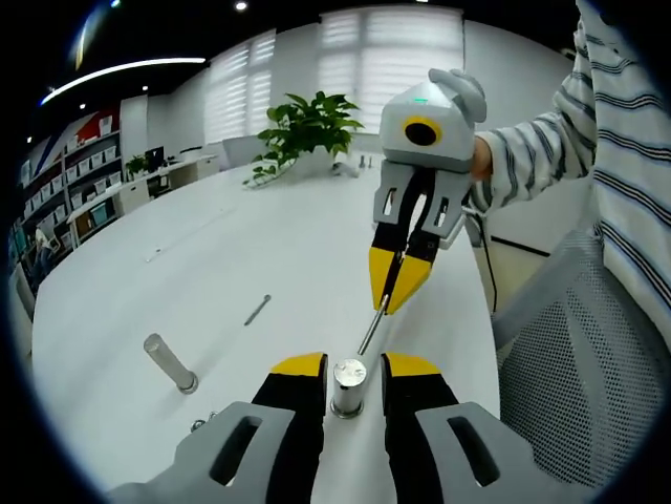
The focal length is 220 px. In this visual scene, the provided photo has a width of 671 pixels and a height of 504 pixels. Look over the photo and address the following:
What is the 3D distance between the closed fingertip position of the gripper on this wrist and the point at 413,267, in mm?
80

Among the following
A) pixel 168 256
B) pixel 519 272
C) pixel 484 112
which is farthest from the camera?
pixel 519 272

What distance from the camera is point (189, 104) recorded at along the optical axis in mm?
2696

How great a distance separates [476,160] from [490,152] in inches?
1.24

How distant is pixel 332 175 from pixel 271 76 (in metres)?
2.66

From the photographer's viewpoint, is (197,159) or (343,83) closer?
(343,83)

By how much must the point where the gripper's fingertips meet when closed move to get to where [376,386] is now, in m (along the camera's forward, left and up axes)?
(0.055, -0.019, -0.054)

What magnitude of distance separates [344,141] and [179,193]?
74.0 cm

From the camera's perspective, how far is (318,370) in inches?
3.48

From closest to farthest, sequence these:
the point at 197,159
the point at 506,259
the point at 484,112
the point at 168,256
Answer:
the point at 484,112
the point at 168,256
the point at 506,259
the point at 197,159

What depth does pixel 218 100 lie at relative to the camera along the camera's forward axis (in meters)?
2.51

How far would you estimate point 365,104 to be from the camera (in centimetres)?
202.8

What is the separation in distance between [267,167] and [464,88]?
2.711ft

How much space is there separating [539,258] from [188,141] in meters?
6.13

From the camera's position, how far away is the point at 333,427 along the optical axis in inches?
5.36

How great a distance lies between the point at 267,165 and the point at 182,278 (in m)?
0.66

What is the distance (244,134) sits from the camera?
2683 millimetres

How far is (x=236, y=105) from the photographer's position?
2.48 m

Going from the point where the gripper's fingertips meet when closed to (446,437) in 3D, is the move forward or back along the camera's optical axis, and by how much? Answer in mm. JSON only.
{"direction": "back", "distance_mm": 73}

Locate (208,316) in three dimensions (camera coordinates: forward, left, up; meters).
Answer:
(0.220, 0.170, -0.070)

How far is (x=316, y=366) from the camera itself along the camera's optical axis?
91 millimetres

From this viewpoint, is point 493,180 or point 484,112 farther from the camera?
point 493,180

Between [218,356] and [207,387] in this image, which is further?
[218,356]

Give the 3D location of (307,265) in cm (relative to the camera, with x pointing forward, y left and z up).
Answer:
(32.2, 6.3, -1.1)

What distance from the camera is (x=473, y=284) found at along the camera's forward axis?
0.30 meters

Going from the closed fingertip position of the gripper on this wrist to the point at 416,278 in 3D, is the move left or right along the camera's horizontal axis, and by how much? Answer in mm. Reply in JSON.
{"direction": "right", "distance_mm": 44}

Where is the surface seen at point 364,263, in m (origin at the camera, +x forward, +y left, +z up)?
(0.335, -0.021, -0.008)
